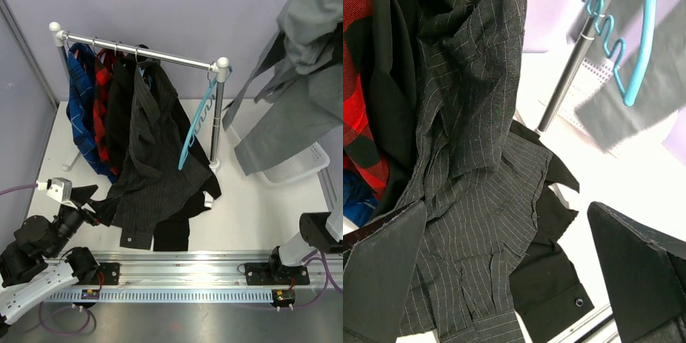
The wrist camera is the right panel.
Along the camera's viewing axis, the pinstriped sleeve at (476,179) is 40.0 cm out.
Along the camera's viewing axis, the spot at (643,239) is 9.3 cm out.
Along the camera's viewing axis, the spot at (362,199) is 38.6 cm out.
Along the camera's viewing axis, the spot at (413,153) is 30.8 cm out.
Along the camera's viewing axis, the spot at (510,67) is 20.9 cm out.
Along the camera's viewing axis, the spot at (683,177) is 73.6 cm out.
